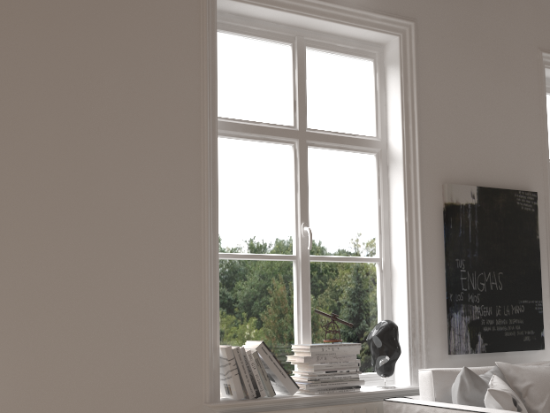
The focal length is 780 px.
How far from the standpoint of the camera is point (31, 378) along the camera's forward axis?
3.07 metres

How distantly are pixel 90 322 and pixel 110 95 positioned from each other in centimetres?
95

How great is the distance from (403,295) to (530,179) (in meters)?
1.14

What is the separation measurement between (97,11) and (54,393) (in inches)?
62.2

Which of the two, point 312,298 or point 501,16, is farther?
point 501,16

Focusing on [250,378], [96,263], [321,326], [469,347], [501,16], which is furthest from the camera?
[501,16]

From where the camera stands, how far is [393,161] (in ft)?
13.7

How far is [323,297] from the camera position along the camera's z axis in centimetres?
398

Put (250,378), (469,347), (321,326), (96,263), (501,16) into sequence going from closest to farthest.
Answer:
(96,263)
(250,378)
(321,326)
(469,347)
(501,16)

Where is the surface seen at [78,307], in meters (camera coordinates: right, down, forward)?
(-0.79, 0.41, 3.19)

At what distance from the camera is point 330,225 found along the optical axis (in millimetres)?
4055

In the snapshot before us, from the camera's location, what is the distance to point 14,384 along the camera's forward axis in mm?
3041

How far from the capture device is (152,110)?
346cm

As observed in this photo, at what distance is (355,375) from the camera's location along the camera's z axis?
3.74 m

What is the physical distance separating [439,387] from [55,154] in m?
1.95

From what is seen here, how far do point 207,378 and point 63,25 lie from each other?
159 centimetres

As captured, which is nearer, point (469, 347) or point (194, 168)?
point (194, 168)

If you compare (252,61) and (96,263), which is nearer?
(96,263)

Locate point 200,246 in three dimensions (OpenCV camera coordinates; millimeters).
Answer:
(-327, 176, 3474)

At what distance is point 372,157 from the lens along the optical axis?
4.24 metres

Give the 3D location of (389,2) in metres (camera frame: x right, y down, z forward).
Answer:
(0.61, -1.08, 4.17)

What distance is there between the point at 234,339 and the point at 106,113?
1.19m

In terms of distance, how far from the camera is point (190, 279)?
3.43 metres
